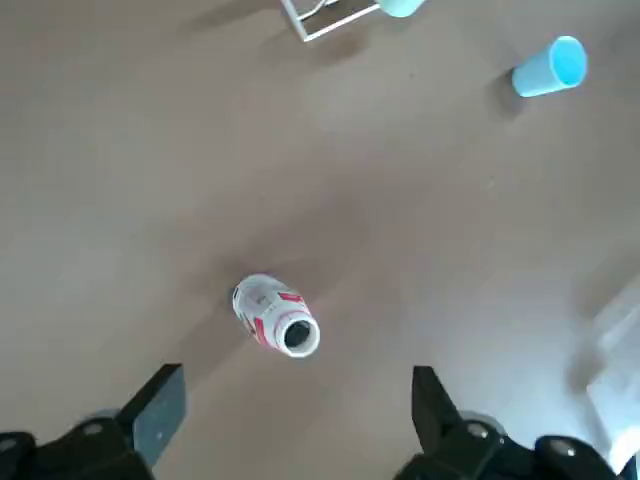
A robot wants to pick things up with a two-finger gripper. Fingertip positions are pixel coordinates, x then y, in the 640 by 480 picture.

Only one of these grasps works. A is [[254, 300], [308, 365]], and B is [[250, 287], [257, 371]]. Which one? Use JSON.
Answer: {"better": "A", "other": "slips"}

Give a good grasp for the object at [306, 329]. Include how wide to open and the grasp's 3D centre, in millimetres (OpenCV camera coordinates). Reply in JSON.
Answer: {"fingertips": [[251, 328], [324, 318]], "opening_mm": 71, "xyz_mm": [-30, 73, 364]}

